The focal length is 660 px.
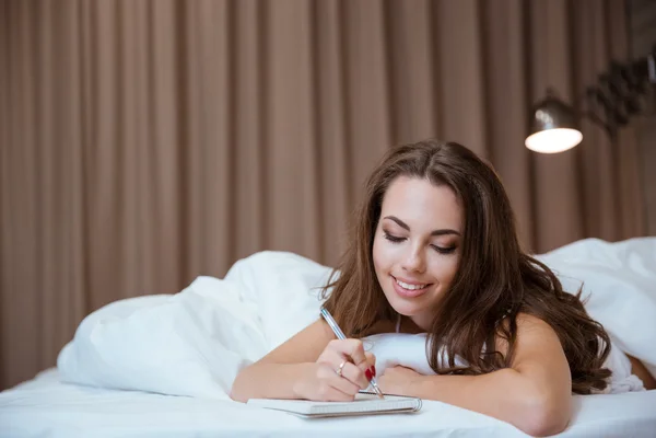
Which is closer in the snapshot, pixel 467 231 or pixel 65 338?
pixel 467 231

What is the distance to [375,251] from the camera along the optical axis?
50.6 inches

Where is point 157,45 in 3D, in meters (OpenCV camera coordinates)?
(-0.73, -0.74, 2.83)

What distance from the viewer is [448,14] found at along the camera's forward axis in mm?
3037

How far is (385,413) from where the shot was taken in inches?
35.5

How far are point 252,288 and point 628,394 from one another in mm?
926

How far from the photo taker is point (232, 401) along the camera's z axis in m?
1.16

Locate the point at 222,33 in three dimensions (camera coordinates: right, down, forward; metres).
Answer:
(-0.45, -0.79, 2.83)

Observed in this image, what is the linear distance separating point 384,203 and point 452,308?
0.79 feet

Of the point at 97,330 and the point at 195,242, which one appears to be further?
the point at 195,242

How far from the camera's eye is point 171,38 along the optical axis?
2.82m

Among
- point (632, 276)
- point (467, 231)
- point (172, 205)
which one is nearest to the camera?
point (467, 231)

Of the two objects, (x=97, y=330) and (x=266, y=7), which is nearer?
(x=97, y=330)

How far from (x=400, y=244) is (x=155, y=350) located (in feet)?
1.76

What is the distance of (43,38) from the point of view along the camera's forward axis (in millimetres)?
2912

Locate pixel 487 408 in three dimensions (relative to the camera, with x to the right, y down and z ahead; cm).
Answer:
(22, 27, 93)

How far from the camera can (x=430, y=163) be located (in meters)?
1.28

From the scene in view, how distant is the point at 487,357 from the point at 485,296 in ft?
0.39

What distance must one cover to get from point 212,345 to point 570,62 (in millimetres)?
2375

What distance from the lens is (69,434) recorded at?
859mm

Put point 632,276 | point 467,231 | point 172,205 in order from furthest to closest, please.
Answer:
point 172,205 → point 632,276 → point 467,231

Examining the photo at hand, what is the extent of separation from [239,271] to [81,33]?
1663 millimetres

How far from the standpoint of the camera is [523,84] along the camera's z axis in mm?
3025
